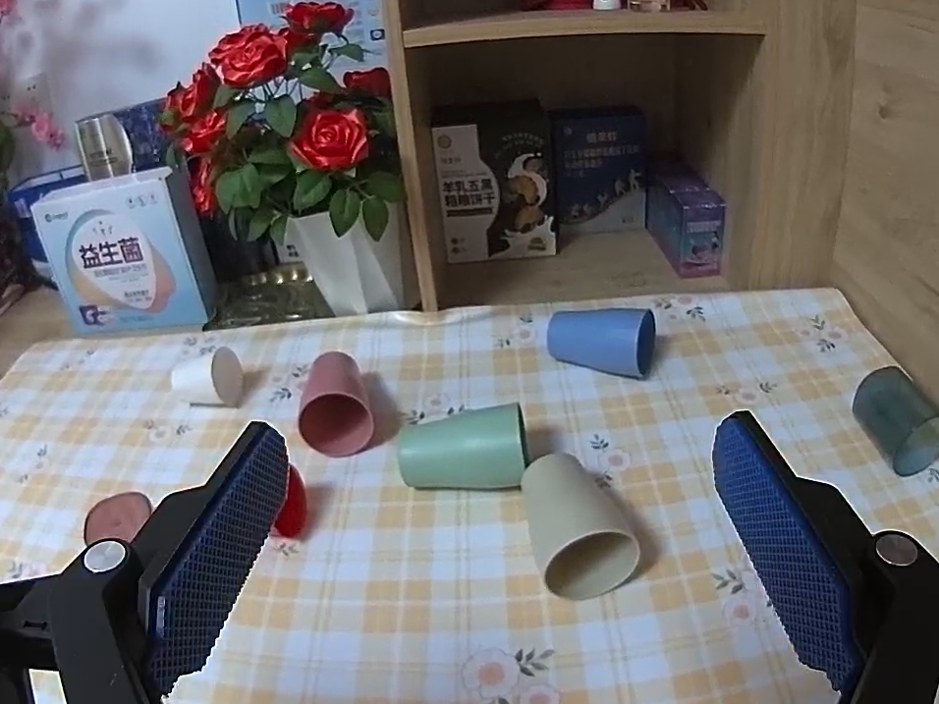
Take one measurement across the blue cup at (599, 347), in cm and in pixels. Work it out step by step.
Physical size ≈ 6.2 cm
Edge pixels: (597, 369), (605, 310)
Size in the image = √((605 − 597)² + (369 − 310)²) = 60 px
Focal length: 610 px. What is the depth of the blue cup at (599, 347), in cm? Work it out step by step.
Distance from the camera = focal length × physical size ÷ size in the image = 610 × 6.2 ÷ 60 = 63.0 cm
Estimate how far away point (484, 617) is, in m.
0.385
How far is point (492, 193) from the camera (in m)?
0.901
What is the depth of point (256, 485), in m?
0.099
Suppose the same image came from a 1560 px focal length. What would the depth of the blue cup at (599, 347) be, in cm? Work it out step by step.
Distance from the camera = focal length × physical size ÷ size in the image = 1560 × 6.2 ÷ 60 = 161.2 cm
